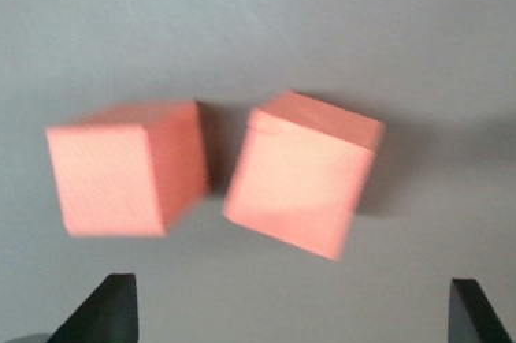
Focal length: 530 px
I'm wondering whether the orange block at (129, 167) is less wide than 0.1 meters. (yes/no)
Yes.
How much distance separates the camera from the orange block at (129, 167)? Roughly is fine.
In camera coordinates, the orange block at (129, 167) has a depth of 0.28 meters.
